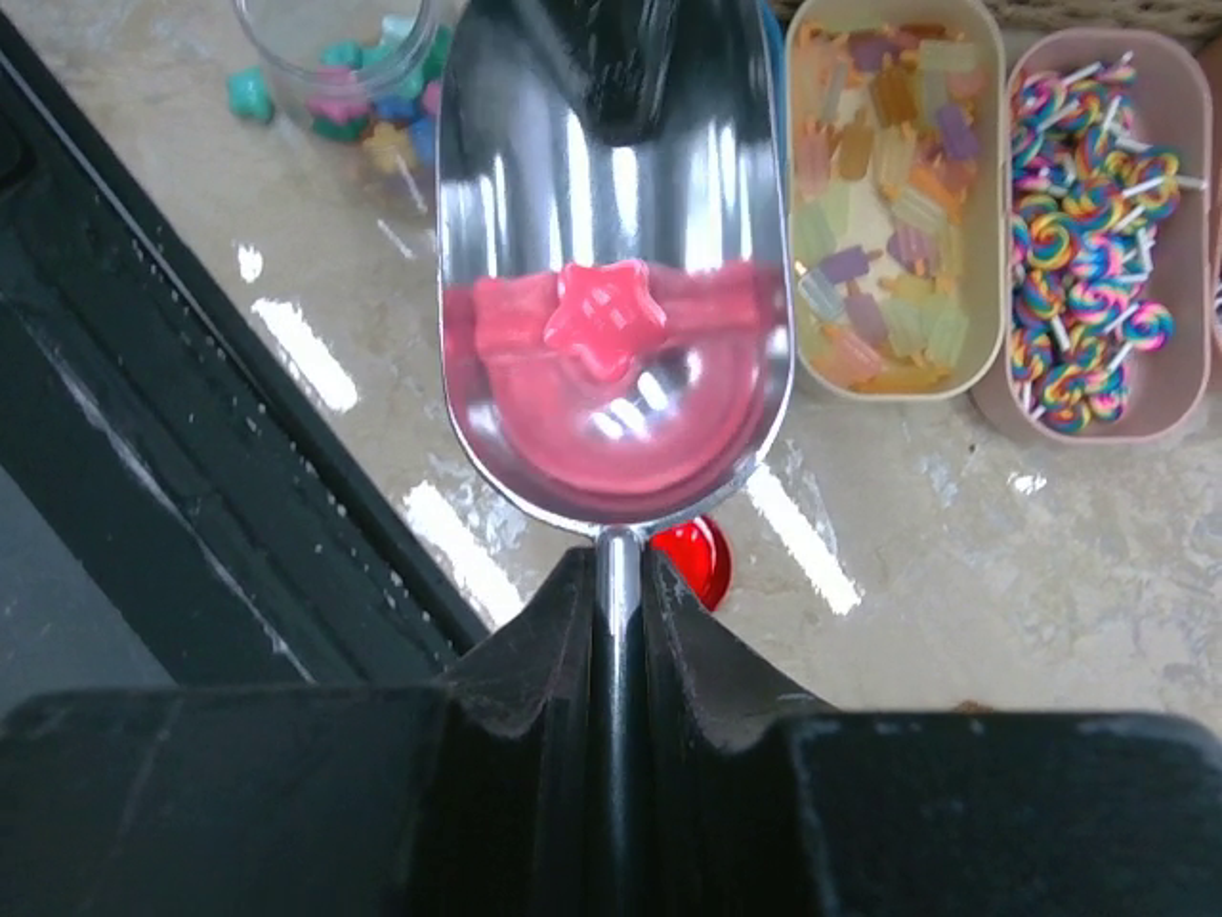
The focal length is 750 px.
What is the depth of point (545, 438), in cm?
12.3
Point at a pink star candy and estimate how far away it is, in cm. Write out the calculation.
Pixel: (608, 323)
Endpoints: (546, 326), (666, 318)
Size in the image = √((666 - 546)² + (326 - 318)²) = 120 px
Actual size ≈ 2.1 cm
Distance from the camera = focal length · actual size / size in the image = 750 · 2.1 / 120 = 13.1 cm
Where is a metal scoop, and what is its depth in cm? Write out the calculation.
Pixel: (617, 409)
Endpoints: (470, 458), (762, 452)
Size in the image = √((762 - 470)² + (458 - 452)²) = 292 px
Actual size ≈ 4.7 cm
Distance from the camera = focal length · actual size / size in the image = 750 · 4.7 / 292 = 12.1 cm
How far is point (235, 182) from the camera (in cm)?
35.2
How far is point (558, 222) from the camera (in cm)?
13.5
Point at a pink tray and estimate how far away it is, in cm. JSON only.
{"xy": [1173, 106], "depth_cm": 35.7}
